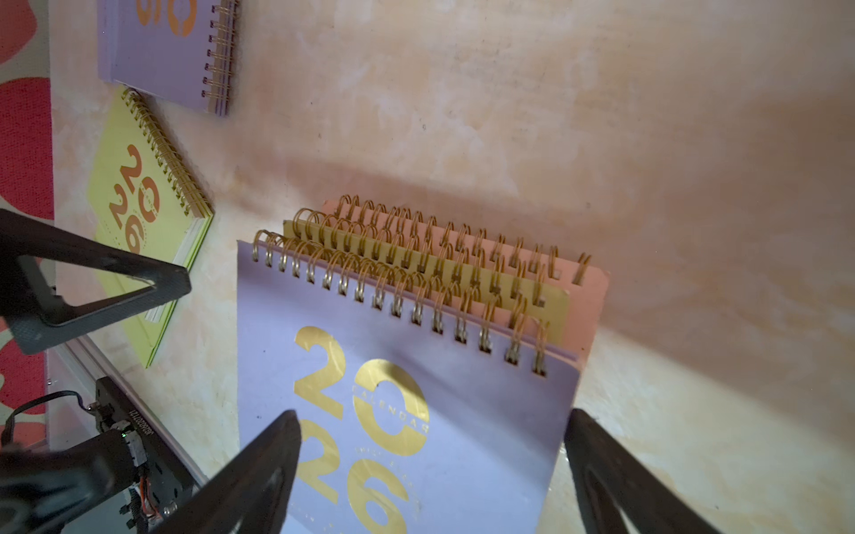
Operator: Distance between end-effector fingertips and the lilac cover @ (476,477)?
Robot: 27 mm
